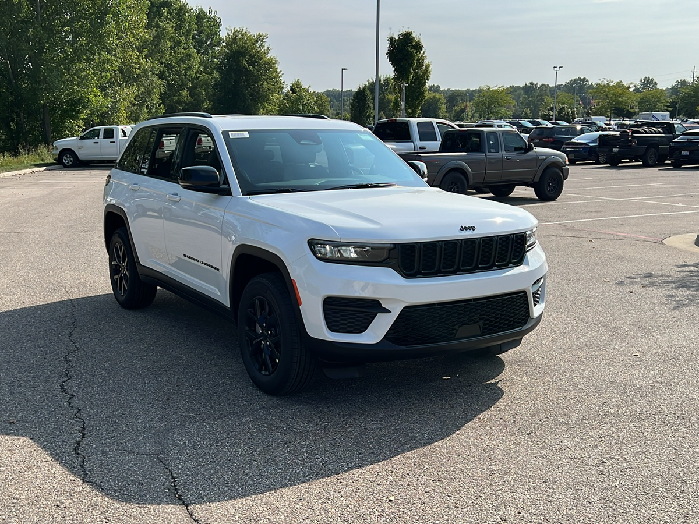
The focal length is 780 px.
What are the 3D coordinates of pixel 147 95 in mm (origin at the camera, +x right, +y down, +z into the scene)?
(-14269, -11764, 54440)

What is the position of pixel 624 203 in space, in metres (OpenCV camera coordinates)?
(6.35, -1.35, 18.25)

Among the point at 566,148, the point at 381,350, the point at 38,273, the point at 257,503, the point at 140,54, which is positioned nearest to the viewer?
the point at 257,503

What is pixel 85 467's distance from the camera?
3.99 metres

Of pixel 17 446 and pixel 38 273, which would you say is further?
pixel 38 273

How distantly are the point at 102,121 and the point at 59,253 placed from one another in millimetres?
39491

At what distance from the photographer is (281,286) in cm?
487

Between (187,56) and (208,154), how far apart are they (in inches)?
2530

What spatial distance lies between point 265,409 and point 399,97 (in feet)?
167

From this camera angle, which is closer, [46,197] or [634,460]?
[634,460]

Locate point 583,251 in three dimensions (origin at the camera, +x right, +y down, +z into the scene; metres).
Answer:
(3.30, -0.14, 11.15)

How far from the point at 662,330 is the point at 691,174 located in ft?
76.3

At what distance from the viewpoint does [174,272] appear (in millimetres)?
6376

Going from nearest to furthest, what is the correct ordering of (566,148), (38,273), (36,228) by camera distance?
(38,273) → (36,228) → (566,148)

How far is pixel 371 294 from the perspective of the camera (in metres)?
4.50

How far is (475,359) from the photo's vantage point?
590 cm

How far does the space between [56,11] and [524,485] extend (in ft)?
127

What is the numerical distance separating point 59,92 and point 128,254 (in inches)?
1329

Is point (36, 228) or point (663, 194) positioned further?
point (663, 194)

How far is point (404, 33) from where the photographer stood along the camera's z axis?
170ft

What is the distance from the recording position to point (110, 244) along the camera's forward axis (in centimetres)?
764

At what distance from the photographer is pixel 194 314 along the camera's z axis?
7314mm

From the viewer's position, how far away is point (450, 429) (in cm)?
456
